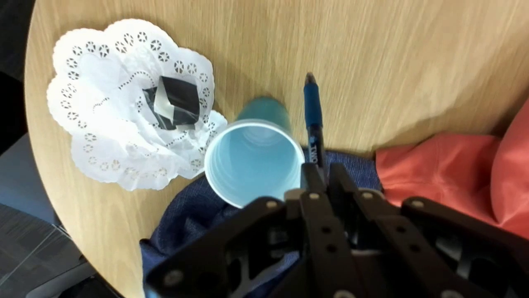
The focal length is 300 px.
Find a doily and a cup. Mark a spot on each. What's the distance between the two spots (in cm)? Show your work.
Doily: pixel (103, 132), depth ≈ 39.9 cm
Cup: pixel (268, 111), depth ≈ 32.0 cm
Offset in the image plane ≈ 21.8 cm
Depth offset = 39.9 − 32.0 = 7.9 cm
Total distance = √(offset in the image plane² + depth offset²) = √(21.8² + 7.9²) = 23.2 cm
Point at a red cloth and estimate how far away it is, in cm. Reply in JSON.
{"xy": [446, 169], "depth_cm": 37.9}
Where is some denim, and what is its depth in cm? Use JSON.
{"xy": [189, 223], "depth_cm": 41.1}
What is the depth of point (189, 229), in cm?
41.3
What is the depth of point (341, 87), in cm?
37.2
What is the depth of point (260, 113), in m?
0.305
